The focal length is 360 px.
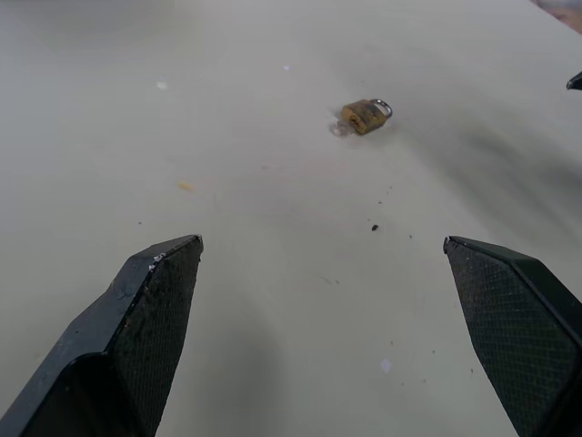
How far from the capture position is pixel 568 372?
2.28 inches

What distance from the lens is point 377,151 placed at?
0.739ft

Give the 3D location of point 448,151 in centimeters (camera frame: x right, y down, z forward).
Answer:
(10.9, -4.7, 24.5)

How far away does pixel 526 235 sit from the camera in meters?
0.216

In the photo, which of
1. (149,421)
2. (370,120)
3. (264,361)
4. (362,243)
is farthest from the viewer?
(370,120)

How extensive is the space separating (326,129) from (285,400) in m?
0.160

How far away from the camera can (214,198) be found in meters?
0.170

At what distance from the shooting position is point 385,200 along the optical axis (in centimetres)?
20.2

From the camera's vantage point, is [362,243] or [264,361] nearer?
[264,361]

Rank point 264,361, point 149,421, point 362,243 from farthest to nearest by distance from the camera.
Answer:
point 362,243, point 264,361, point 149,421

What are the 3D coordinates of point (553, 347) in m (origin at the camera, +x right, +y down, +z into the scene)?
(0.046, 0.022, 0.061)

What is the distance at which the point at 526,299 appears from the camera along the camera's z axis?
0.068 metres

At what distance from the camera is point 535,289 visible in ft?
0.220

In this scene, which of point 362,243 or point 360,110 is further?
point 360,110

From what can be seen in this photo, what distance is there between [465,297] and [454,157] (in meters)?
0.177

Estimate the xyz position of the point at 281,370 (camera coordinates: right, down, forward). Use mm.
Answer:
(-3, 52, 123)

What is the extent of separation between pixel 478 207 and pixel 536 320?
0.173m

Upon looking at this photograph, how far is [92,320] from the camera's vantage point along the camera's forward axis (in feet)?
0.200

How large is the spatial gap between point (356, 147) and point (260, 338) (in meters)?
0.139

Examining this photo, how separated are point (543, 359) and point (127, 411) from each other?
74 millimetres

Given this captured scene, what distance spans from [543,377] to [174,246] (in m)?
0.079

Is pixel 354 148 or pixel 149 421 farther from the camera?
pixel 354 148

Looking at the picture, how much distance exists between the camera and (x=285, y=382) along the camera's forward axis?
12.0 centimetres
